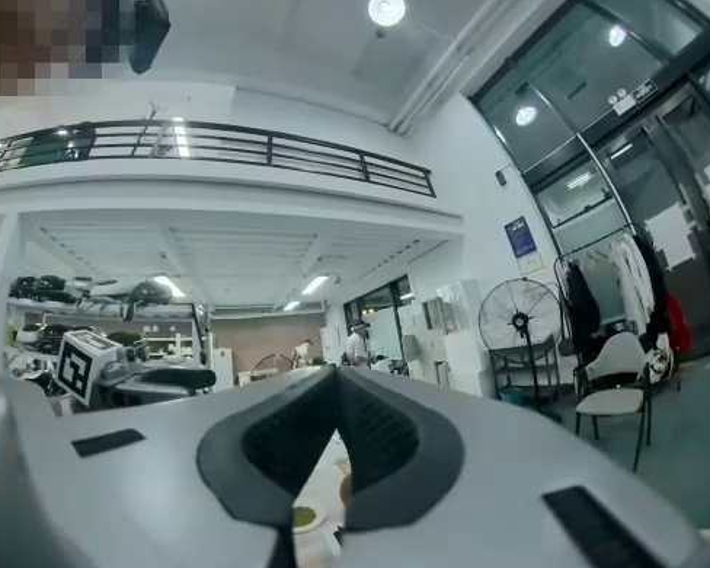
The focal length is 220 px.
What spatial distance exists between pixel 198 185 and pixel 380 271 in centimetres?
417.4

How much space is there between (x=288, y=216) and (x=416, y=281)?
9.704 feet

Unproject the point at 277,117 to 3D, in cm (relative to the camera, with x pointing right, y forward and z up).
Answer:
(-116.4, 262.8, 251.7)

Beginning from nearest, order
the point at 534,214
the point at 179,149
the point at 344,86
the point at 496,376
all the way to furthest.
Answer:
1. the point at 179,149
2. the point at 534,214
3. the point at 496,376
4. the point at 344,86

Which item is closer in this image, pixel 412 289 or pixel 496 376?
pixel 496 376

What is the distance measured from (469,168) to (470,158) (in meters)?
0.17

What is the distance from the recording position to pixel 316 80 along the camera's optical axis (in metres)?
2.93

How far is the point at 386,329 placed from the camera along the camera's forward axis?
18.270 ft

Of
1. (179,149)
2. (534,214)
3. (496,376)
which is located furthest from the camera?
(496,376)

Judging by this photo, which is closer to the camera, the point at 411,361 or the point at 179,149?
the point at 179,149

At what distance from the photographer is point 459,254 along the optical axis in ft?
11.01

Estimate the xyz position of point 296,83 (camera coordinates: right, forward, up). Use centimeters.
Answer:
(-94.9, 270.1, 334.2)

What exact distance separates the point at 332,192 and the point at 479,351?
2.68 meters

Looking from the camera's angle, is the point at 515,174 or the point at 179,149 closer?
the point at 179,149

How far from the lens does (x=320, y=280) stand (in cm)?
406.8

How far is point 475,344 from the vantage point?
2684 mm

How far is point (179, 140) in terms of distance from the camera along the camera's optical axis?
1788 mm

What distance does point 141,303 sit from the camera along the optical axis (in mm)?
1284

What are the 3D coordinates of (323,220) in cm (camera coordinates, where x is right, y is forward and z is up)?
(-32.1, 218.0, 65.3)

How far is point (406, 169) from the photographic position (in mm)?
3492

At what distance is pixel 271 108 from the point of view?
8.652ft

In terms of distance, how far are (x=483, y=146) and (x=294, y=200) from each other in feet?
9.71

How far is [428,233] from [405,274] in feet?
5.97
